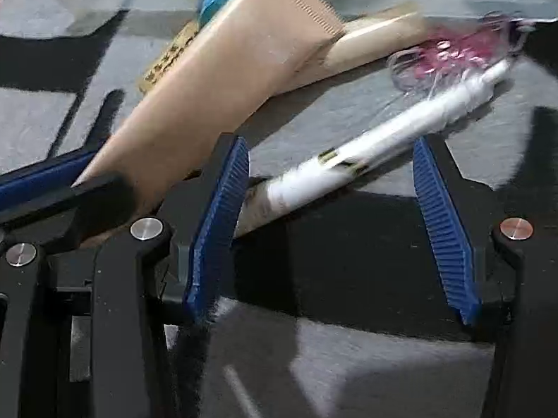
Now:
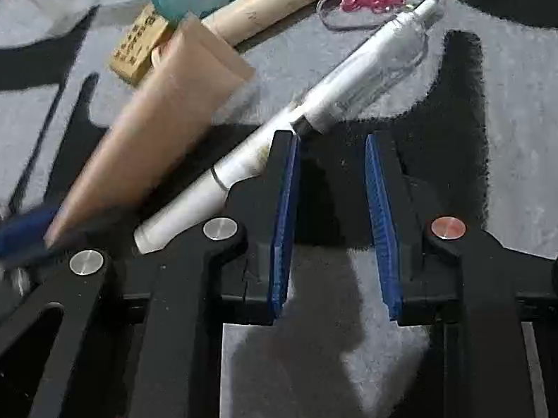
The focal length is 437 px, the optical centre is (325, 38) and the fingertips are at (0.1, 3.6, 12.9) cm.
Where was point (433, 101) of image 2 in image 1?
[517, 186]
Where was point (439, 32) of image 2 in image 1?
[526, 106]
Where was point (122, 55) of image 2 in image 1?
[155, 78]
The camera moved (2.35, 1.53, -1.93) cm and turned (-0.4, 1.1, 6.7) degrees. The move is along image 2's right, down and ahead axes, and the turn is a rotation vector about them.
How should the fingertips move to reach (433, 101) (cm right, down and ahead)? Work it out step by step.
Match in image 1: (517, 186)
Lens distortion: too large to triangulate
Estimated depth ~ 13.4 cm
Right of the camera = (x - centre x) * depth / focal length = (433 - 325) * 13.4 / 437 = 3.3 cm
Down from the camera = (y - centre y) * depth / focal length = (101 - 38) * 13.4 / 437 = 1.9 cm
Offset = (right, down, depth) - fingertips = (3.3, 1.9, 13.4) - (0.1, 3.6, 12.9) = (3.2, -1.7, 0.5) cm
Would the fingertips close on that exact spot? maybe
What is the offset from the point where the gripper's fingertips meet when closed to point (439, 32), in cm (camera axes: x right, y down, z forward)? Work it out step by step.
Match in image 1: (526, 106)
Lens distortion: too large to triangulate
Estimated depth ~ 14.8 cm
Right of the camera = (x - centre x) * depth / focal length = (439 - 325) * 14.8 / 437 = 3.9 cm
Down from the camera = (y - centre y) * depth / focal length = (32 - 38) * 14.8 / 437 = -0.2 cm
Offset = (right, down, depth) - fingertips = (3.9, -0.2, 14.8) - (0.1, 3.6, 12.9) = (3.8, -3.8, 1.9) cm
Would the fingertips close on that exact spot? no
